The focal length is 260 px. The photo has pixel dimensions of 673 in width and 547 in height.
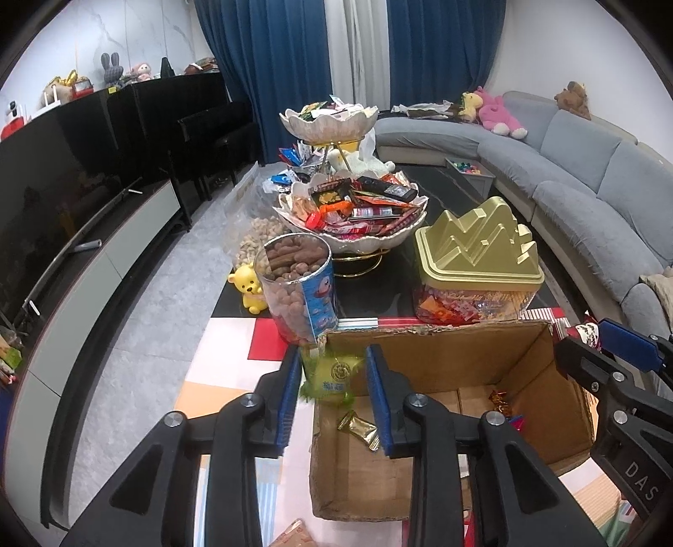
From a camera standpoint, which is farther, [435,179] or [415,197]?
[435,179]

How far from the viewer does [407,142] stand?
59.84 inches

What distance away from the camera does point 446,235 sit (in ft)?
1.044

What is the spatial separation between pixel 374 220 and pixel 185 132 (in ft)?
4.563

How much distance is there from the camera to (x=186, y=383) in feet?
1.108

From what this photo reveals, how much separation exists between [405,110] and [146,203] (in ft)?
6.103

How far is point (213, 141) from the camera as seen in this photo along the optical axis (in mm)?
1507

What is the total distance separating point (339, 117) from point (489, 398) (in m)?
0.487

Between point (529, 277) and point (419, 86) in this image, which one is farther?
point (419, 86)

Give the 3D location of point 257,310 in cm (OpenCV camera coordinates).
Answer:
(-12.9, 4.2, 42.6)

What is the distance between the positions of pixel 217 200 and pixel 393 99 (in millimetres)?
1850

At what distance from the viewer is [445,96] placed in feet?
6.069

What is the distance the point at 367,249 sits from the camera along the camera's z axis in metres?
0.396

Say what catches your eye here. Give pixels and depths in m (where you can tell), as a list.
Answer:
- green snack packet (332, 377)
- cardboard box (547, 366): 0.190 m

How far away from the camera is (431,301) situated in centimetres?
36.0

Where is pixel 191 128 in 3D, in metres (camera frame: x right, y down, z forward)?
(-0.855, -0.942, 1.169)

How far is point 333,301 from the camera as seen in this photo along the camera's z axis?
0.348 metres

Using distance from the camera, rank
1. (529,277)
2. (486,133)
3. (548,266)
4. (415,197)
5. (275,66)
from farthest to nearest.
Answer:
(275,66)
(486,133)
(548,266)
(415,197)
(529,277)
